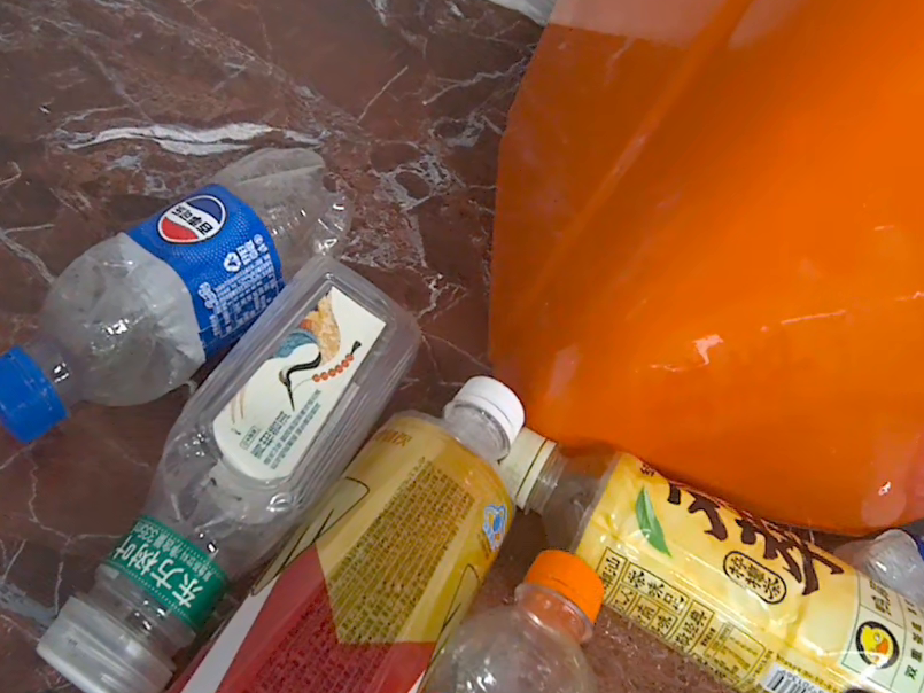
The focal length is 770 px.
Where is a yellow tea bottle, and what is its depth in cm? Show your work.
Location: (727, 583)
Edge pixels: (730, 684), (817, 545)
Size in the image = √((817 - 730)² + (684 - 545)²) = 164 px
Real size ≈ 6.1 cm
Depth = focal length × real size / size in the image = 770 × 6.1 / 164 = 28.6 cm
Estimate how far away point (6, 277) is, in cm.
33.1
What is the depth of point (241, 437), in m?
0.269
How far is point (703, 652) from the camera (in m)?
0.301
